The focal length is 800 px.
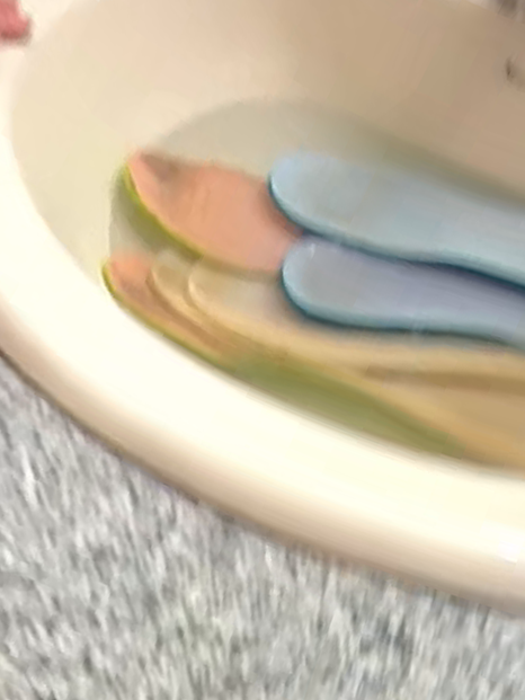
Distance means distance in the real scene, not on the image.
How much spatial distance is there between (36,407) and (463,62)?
34.1 cm

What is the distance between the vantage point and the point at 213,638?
237mm

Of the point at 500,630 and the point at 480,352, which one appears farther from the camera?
the point at 480,352

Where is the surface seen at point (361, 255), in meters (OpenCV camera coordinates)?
(0.056, -0.054, 0.449)

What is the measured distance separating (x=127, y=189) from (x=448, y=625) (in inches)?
12.29

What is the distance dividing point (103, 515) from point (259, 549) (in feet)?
0.167

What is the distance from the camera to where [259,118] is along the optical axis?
0.528 metres

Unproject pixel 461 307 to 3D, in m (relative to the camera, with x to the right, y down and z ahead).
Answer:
(0.111, -0.024, 0.436)

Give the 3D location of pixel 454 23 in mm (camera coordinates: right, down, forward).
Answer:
(115, -196, 466)

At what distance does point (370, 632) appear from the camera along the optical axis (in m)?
0.237

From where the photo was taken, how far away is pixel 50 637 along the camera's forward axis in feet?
0.777

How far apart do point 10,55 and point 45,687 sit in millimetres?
308

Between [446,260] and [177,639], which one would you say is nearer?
[177,639]

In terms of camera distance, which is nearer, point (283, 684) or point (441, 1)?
point (283, 684)

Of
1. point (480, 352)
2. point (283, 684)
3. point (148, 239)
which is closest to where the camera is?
point (283, 684)

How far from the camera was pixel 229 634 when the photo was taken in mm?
238

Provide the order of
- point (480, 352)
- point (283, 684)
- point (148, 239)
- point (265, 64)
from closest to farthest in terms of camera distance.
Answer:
point (283, 684)
point (480, 352)
point (148, 239)
point (265, 64)

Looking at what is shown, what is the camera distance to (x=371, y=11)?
48.4cm

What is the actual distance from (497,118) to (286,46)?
14.3 cm

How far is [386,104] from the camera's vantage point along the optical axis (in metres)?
0.510

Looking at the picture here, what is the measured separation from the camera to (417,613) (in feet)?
0.793

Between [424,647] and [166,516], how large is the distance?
0.089 meters

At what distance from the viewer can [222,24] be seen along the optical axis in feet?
1.654
